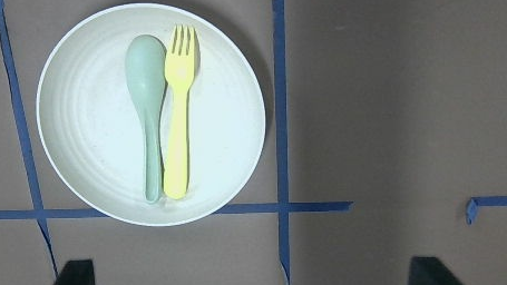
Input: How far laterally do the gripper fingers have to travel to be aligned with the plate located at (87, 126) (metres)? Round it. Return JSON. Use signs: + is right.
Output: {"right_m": -0.13}
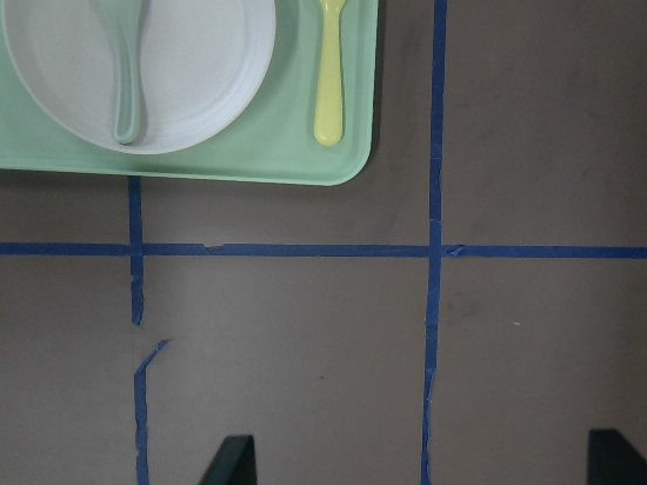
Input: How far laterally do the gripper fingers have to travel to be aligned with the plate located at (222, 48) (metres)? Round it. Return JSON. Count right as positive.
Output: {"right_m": -0.14}
